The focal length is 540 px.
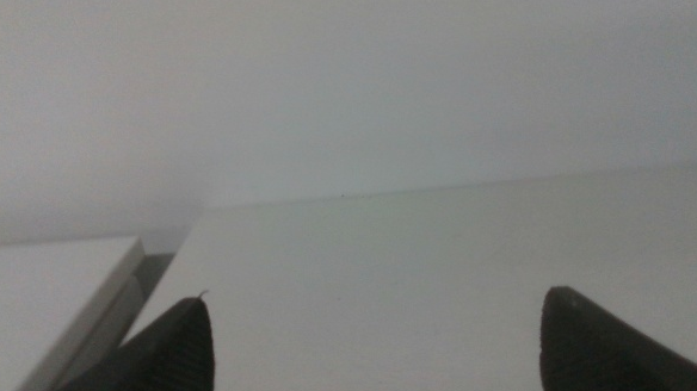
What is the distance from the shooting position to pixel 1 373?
0.432 meters

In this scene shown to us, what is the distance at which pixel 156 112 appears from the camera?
63.8 cm

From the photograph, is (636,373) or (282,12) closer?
(636,373)

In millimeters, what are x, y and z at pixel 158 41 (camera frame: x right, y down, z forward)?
(-210, -171, 603)

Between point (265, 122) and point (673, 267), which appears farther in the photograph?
point (265, 122)

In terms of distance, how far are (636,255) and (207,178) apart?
1.580 ft

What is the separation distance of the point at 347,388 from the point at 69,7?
0.494 meters

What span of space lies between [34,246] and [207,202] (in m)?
0.205

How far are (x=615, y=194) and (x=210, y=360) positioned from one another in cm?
60.0

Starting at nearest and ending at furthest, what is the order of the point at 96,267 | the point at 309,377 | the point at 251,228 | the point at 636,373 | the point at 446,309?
1. the point at 636,373
2. the point at 309,377
3. the point at 446,309
4. the point at 96,267
5. the point at 251,228

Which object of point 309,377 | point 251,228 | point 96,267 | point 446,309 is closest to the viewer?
point 309,377

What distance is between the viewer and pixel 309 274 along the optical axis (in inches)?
20.69

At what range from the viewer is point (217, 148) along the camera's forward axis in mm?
657

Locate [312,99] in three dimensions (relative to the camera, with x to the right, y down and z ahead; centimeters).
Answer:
(-4.2, -11.2, 63.1)

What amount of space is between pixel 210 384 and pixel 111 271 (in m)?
0.507

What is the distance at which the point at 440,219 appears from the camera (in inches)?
23.70

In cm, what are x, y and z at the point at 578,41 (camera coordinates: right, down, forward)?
(25.8, -17.4, 60.4)

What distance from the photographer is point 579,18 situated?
0.593 m

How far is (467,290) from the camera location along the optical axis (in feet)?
1.550

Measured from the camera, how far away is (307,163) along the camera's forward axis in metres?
0.666

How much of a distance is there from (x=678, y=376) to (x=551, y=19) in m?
0.588

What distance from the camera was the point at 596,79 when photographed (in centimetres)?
62.2

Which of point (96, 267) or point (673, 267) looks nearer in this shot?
point (673, 267)
